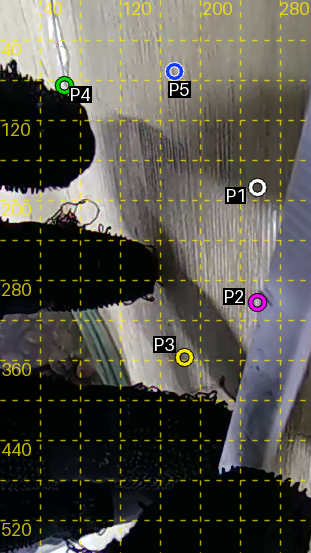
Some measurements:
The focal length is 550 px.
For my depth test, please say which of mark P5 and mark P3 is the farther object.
Mark P3.
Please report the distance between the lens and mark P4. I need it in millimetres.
171 mm.
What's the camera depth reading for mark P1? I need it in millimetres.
88 mm.
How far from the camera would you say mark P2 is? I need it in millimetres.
98 mm.
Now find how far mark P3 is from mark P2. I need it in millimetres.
49 mm.
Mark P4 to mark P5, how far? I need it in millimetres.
75 mm.
